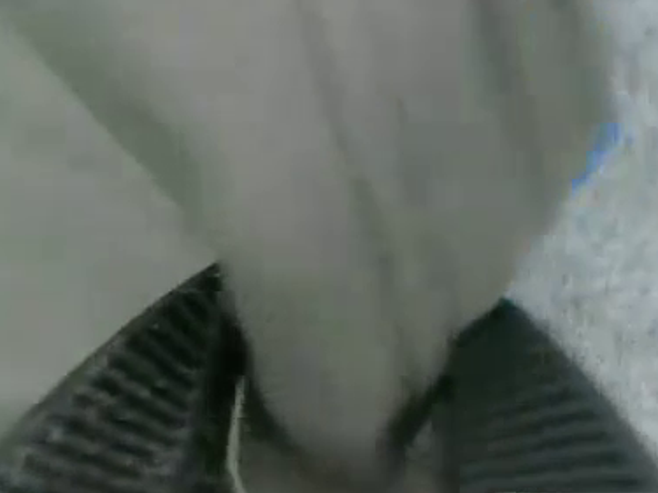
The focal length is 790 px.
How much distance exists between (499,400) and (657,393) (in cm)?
13.5

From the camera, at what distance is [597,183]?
20.6 centimetres

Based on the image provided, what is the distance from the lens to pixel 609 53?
20.0 centimetres

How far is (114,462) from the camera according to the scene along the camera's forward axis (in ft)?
0.30

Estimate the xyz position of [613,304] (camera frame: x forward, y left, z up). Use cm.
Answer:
(21.2, -7.5, -1.5)

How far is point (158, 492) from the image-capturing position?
0.292 feet

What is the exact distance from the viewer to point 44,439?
92mm

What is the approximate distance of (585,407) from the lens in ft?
0.33

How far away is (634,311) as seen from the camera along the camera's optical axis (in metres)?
0.21

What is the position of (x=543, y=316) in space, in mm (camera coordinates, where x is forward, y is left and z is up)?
(210, -56, -18)

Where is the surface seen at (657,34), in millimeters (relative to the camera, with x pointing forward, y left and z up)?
(201, -85, 55)

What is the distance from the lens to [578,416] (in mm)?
100

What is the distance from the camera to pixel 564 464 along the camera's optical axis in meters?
0.09

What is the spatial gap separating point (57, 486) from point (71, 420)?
0.01 meters
